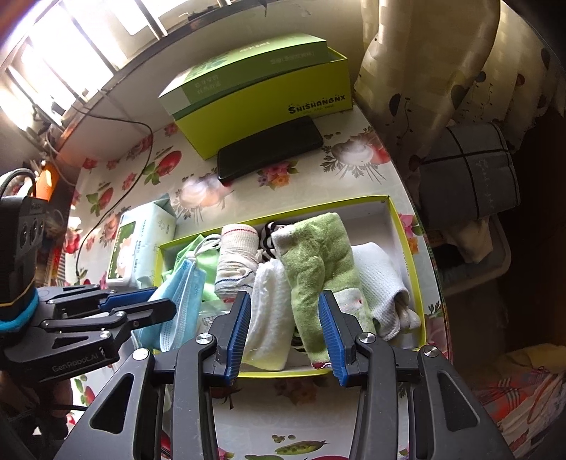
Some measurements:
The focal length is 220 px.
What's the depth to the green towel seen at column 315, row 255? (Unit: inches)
5.7 inches
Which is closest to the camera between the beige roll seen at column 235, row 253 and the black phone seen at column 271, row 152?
the beige roll
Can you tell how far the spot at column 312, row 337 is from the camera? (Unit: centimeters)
14.0 centimeters
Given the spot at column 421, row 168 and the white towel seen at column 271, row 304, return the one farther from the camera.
the spot at column 421, row 168
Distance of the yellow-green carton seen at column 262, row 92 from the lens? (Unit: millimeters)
257 millimeters
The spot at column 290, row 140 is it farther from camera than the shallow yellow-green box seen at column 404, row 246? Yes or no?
yes
